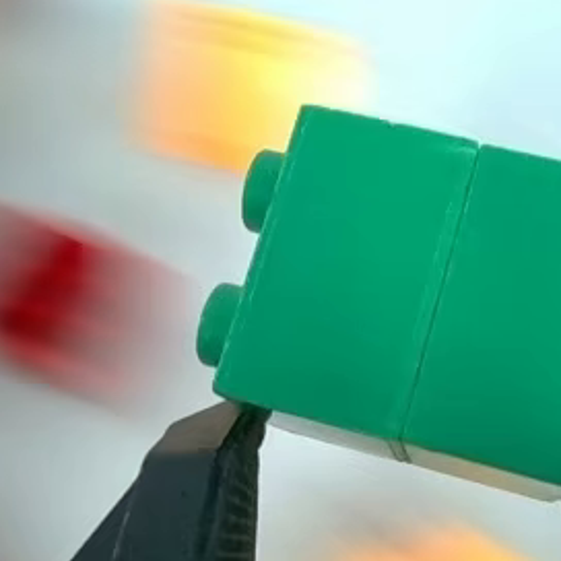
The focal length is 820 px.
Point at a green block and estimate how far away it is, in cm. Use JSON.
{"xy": [318, 341], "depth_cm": 8.6}
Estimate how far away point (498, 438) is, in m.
0.082
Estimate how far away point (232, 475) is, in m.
0.077
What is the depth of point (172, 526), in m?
0.069
